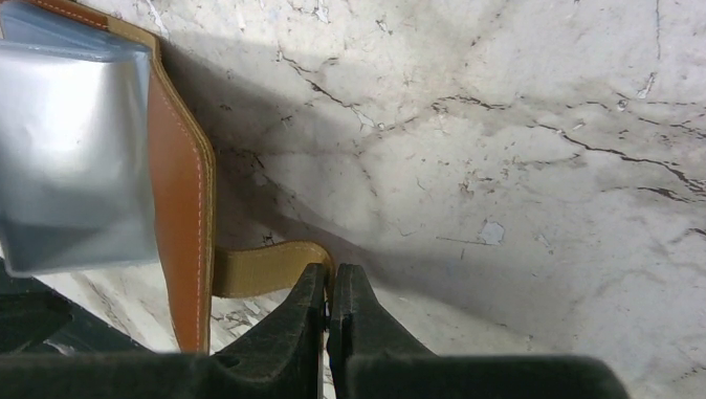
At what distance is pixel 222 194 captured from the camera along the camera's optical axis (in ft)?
0.584

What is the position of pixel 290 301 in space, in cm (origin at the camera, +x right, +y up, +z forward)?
(-1.5, -2.4, 10.8)

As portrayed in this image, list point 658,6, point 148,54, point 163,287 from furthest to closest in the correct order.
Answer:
point 163,287 → point 148,54 → point 658,6

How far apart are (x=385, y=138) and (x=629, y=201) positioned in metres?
0.065

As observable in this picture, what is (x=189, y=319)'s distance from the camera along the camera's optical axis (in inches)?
5.66

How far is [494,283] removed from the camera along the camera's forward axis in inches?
5.35

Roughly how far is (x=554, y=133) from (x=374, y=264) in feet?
0.238

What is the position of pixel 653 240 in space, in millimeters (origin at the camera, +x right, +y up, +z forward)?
(73, -10, 109)

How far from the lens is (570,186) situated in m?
0.113

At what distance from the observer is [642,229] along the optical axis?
10.9 centimetres

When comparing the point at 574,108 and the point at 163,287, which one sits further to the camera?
the point at 163,287

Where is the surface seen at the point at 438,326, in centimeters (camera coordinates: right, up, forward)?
(2.9, -4.3, 15.4)

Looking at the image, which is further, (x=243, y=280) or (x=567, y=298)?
(x=243, y=280)

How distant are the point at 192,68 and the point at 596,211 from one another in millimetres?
133

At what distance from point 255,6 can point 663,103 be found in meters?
0.109

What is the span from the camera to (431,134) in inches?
4.94

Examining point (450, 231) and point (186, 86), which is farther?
point (186, 86)

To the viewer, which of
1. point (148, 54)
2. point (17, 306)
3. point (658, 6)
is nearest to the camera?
point (658, 6)

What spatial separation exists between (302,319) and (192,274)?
0.176 feet

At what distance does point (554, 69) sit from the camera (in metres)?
0.104

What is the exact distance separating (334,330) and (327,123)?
0.219ft

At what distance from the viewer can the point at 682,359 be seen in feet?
0.386

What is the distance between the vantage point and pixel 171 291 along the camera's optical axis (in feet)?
0.514
